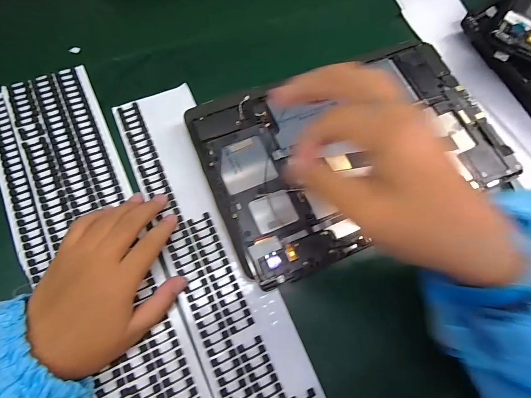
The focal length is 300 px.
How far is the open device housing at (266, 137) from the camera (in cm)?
24.7
